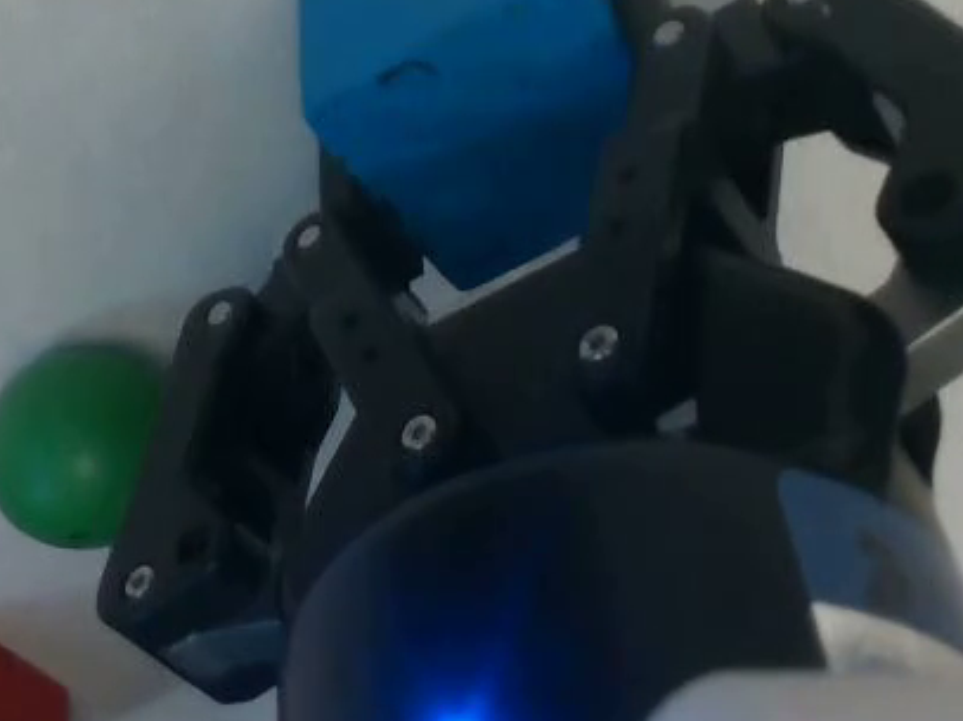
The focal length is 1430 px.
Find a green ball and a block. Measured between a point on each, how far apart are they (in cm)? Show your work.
Green ball: at (69, 426), depth: about 29.3 cm
Block: at (462, 65), depth: about 22.2 cm
Difference in the image plane: about 9.8 cm
Depth difference = 29.3 - 22.2 = 7.1 cm
Straight-line distance = sqrt(difference in the image plane^2 + depth difference^2) = sqrt(9.8^2 + 7.1^2) = 12.1 cm
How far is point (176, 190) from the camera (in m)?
0.295
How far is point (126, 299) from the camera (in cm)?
31.3
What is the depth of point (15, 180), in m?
0.290
